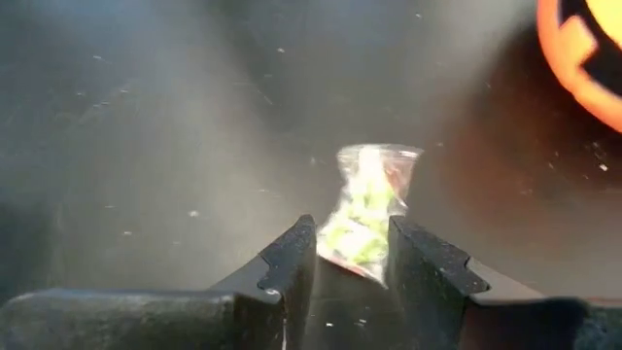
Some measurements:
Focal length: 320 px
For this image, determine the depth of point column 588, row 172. about 14.6 cm
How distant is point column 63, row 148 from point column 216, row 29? about 11.2 cm
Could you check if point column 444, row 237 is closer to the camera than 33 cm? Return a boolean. true
